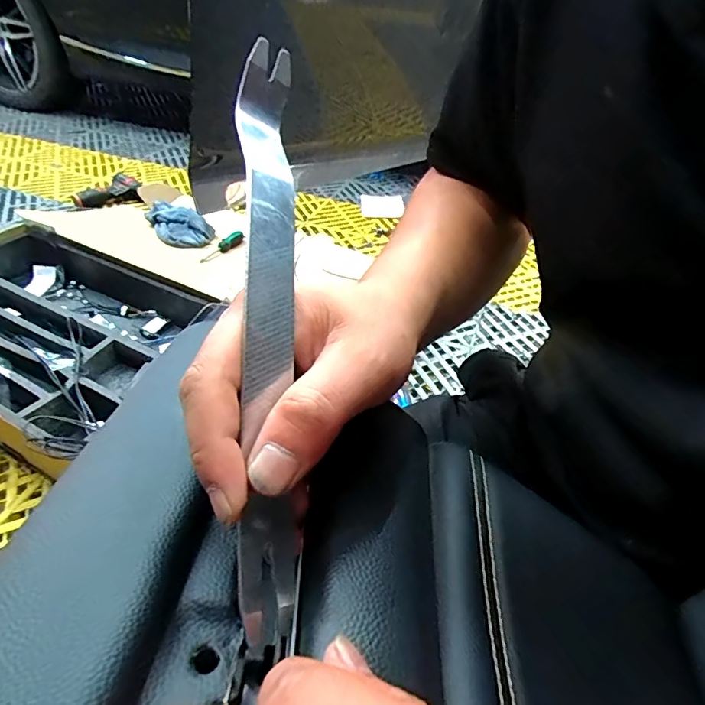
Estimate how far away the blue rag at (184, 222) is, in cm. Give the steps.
Opposite edges: (145, 217), (215, 235)
Physical span ≈ 21.2 cm
Span in pixels = √((215 - 145)² + (235 - 217)²) = 72 px
Focal length ≈ 470 px
Depth = focal length × physical span / span in pixels = 470 × 21.2 / 72 = 138.4 cm
